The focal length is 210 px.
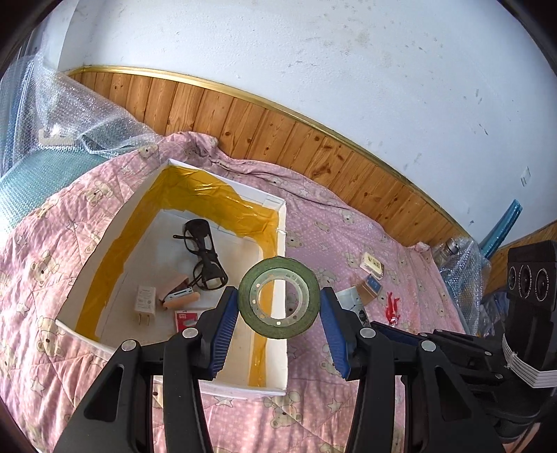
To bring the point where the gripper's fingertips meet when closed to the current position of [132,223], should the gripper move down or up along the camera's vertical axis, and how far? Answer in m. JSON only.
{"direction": "up", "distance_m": 0.052}

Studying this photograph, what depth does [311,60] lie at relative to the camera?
40.9 cm

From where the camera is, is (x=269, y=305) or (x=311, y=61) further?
(x=311, y=61)

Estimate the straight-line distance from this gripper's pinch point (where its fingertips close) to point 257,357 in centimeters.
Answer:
17.3

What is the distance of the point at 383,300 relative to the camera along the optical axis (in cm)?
49.4

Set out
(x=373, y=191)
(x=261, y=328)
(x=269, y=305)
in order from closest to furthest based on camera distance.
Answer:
(x=261, y=328)
(x=269, y=305)
(x=373, y=191)

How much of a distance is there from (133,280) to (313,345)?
313mm

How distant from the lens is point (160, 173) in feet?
0.984

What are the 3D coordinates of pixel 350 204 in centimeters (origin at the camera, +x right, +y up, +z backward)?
(24.3, 10.6, -68.9)

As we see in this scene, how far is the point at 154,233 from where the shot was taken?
13.21 inches

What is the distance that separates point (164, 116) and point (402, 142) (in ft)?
2.398

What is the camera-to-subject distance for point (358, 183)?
637 millimetres

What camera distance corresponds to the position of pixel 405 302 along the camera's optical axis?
0.530m

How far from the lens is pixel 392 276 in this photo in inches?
23.23

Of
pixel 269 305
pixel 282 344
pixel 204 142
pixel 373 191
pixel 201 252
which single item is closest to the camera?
pixel 282 344

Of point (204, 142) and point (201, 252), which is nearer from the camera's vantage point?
point (201, 252)

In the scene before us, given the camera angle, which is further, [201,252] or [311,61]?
[311,61]

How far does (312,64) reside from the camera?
0.418 metres

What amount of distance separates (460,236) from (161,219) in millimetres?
1137

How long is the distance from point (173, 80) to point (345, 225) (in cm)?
68.2

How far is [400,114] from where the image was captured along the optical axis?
1.555 ft

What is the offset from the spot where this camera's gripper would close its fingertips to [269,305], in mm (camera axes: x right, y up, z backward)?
(-10, -53, -130)

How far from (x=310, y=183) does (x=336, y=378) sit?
1.735 ft

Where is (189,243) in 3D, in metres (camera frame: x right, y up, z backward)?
(-0.162, -0.014, -0.365)

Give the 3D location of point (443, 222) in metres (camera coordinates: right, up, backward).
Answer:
(0.693, 0.056, -0.702)

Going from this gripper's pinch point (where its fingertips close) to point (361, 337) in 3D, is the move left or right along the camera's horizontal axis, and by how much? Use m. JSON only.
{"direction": "right", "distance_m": 0.034}

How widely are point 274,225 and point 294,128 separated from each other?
32.3cm
